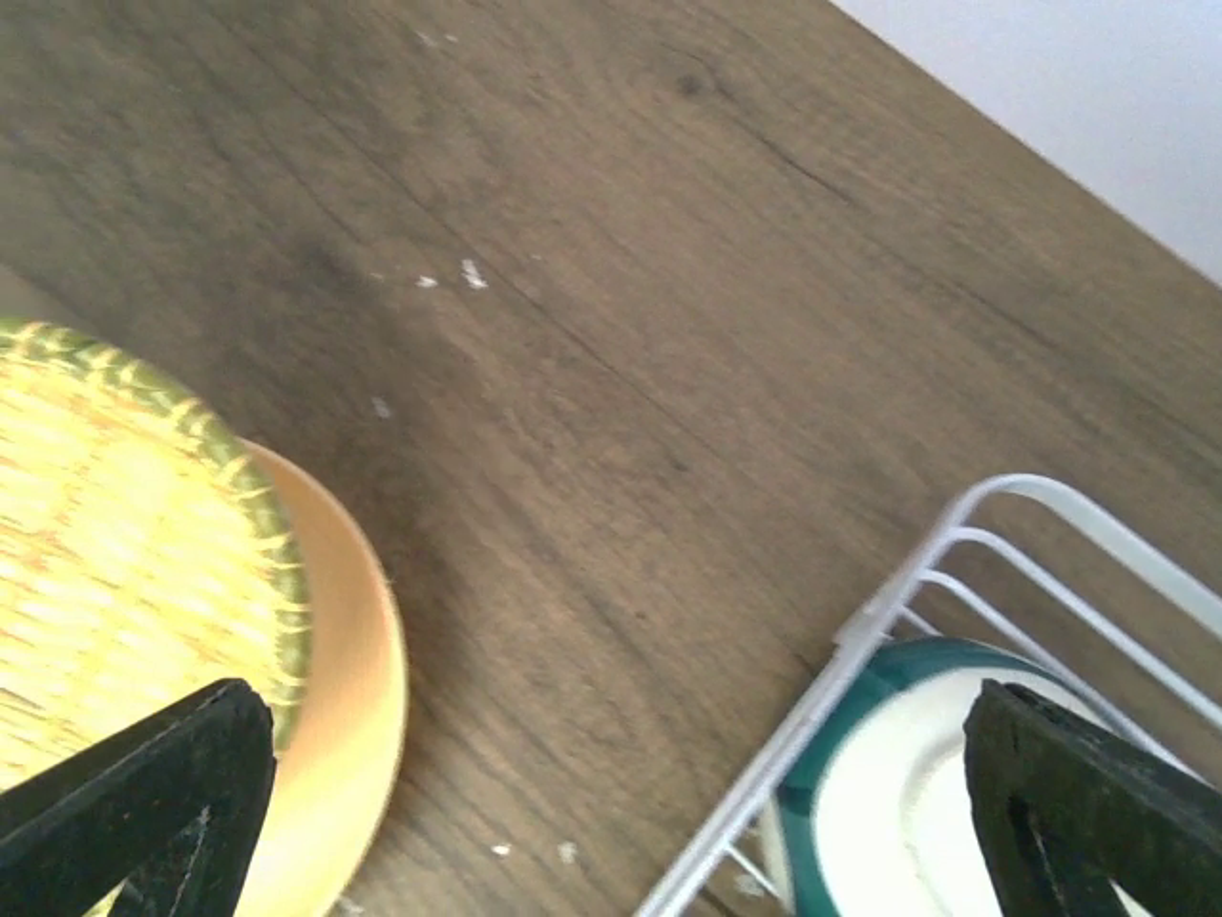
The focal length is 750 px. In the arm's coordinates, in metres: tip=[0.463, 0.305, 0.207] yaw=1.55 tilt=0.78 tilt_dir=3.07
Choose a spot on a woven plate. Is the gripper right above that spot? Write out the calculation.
Woven plate: at (155, 581)
Where the gripper would land: (588, 726)
Gap right in the picture ≈ -0.131 m
Gap up in the picture ≈ 0.038 m
Picture right, in the arm's axes = (cos(yaw), sin(yaw)) = (cos(1.55), sin(1.55)) = (0.021, 1.000)
Picture up, in the arm's axes = (-sin(yaw), cos(yaw)) = (-1.000, 0.021)
Move = gap right × picture right + gap up × picture up = -0.131 × (0.021, 1.000) + 0.038 × (-1.000, 0.021) = (-0.041, -0.130) m
New position = tip + move = (0.463, 0.305) + (-0.041, -0.130) = (0.422, 0.175) m
Length of the move = √((-0.041)² + (-0.130)²) = 0.136 m
Lined up (within 0.02 m)? 0.136 ≥ 0.02, so no
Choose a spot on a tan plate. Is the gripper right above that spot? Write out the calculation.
Tan plate: at (337, 772)
Where the gripper would land: (588, 726)
Gap right in the picture ≈ -0.087 m
Gap up in the picture ≈ -0.016 m
Picture right, in the arm's axes = (cos(yaw), sin(yaw)) = (cos(1.55), sin(1.55)) = (0.021, 1.000)
Picture up, in the arm's axes = (-sin(yaw), cos(yaw)) = (-1.000, 0.021)
Move = gap right × picture right + gap up × picture up = -0.087 × (0.021, 1.000) + (-0.016) × (-1.000, 0.021) = (0.014, -0.087) m
New position = tip + move = (0.463, 0.305) + (0.014, -0.087) = (0.477, 0.218) m
Length of the move = √(0.014² + (-0.087)²) = 0.088 m
Lined up (within 0.02 m)? 0.088 ≥ 0.02, so no
